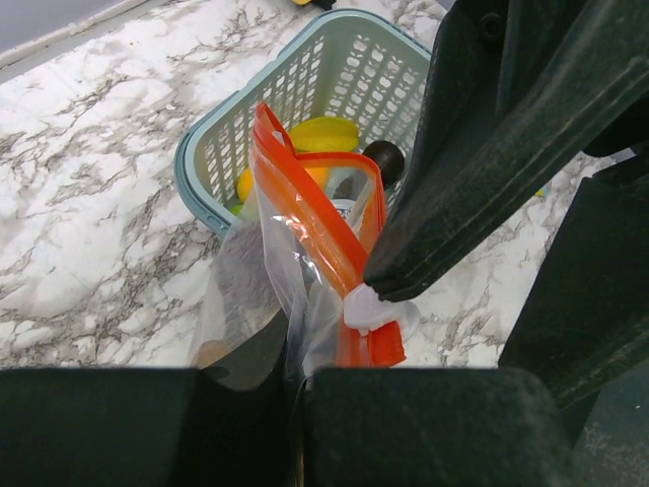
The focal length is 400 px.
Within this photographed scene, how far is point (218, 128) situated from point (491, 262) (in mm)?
412

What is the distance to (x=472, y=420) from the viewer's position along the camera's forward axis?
1.21 inches

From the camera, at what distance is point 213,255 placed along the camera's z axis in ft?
1.560

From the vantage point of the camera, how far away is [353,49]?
45.0 centimetres

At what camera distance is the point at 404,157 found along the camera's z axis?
1.723ft

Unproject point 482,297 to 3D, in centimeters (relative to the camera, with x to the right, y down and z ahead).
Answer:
(21.1, 6.7, 54.3)

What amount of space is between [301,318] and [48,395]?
0.255 feet

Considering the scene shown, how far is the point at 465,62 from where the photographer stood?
95mm

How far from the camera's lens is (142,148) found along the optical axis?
49.7 centimetres

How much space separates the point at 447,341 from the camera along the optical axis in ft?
1.675

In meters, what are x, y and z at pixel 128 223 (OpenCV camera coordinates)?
(-0.235, -0.030, 0.464)

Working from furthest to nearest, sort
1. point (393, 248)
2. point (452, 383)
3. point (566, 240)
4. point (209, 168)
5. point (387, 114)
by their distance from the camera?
point (387, 114) → point (209, 168) → point (566, 240) → point (393, 248) → point (452, 383)

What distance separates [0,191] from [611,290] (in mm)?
565

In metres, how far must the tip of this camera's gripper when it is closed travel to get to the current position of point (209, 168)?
0.269

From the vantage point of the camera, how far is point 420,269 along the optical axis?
0.067 metres

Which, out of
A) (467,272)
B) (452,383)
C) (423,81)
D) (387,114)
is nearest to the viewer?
(452,383)

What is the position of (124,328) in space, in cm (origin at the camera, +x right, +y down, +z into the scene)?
(-22.1, 8.6, 42.7)

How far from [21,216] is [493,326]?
0.589 metres

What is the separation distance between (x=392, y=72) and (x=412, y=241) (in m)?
0.439

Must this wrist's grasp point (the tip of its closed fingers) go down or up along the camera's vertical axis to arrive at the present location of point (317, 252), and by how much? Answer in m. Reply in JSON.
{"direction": "up", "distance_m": 0.018}

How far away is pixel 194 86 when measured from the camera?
0.543 meters

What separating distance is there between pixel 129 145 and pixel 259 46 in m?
0.247

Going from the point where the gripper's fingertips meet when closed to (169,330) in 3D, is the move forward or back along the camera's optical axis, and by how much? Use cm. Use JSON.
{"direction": "forward", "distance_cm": 28.9}

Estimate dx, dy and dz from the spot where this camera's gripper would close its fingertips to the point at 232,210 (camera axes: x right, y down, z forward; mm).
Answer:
(-103, -63, 309)

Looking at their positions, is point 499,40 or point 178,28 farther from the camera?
point 178,28

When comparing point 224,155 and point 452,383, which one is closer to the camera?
point 452,383

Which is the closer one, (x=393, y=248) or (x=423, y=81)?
(x=393, y=248)
